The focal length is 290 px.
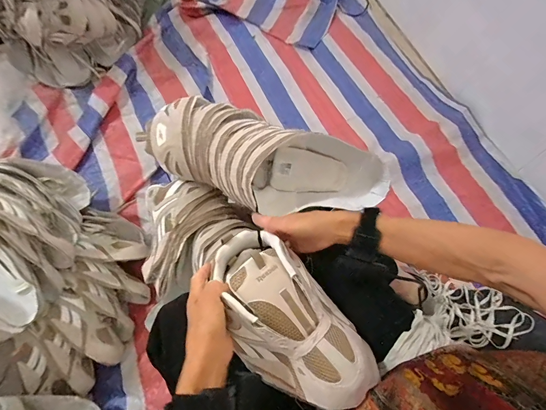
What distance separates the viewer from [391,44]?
1.041m

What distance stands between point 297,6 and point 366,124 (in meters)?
0.562

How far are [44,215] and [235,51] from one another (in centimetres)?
80.7

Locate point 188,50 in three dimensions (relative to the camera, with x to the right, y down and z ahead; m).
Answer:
(-0.303, -0.558, 1.114)

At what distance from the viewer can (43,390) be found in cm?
62.2

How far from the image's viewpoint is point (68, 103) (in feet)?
3.486

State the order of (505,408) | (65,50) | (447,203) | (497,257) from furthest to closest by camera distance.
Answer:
(65,50) > (447,203) > (497,257) > (505,408)

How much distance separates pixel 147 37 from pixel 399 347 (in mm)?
1264

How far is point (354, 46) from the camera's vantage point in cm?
108.2

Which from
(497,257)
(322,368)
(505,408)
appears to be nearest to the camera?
(505,408)

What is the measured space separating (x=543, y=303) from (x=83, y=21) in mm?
1223

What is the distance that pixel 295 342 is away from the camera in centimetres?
34.9

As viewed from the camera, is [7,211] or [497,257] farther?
[7,211]

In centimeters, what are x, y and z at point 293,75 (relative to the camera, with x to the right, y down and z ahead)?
(7.3, -43.9, 102.5)

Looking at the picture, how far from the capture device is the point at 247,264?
14.49 inches

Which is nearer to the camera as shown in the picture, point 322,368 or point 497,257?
point 497,257

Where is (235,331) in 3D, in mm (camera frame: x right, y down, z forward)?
(-45, 155, 356)

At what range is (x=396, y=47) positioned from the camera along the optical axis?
40.59 inches

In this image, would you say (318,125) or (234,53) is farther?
(234,53)

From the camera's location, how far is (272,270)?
14.54 inches

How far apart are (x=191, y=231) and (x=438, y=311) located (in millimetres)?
572

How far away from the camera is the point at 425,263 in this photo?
338mm

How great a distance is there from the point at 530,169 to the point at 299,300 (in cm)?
74.8
